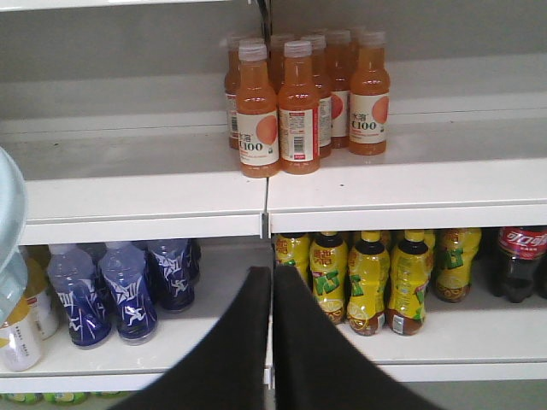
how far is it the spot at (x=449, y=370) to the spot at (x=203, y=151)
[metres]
~0.558 m

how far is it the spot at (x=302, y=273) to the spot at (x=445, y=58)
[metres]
~0.490 m

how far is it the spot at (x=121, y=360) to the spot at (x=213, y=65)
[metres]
~0.562 m

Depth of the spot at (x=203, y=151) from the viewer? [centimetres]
The depth is 77.9 cm.

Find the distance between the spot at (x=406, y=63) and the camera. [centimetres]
81.6 cm or so.

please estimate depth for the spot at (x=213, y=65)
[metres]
Looks like 0.821 m.

